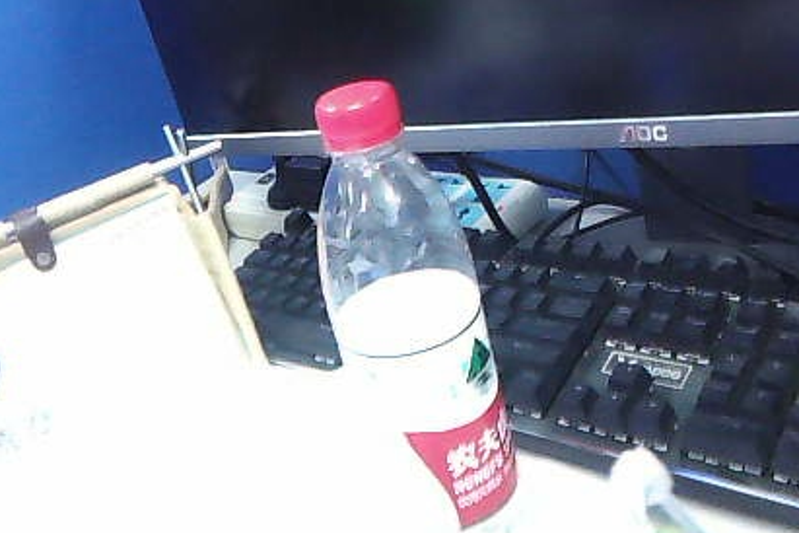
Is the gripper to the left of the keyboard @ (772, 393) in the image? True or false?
True
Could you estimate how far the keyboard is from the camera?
38.9 centimeters
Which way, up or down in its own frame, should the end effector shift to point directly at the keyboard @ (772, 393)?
Down
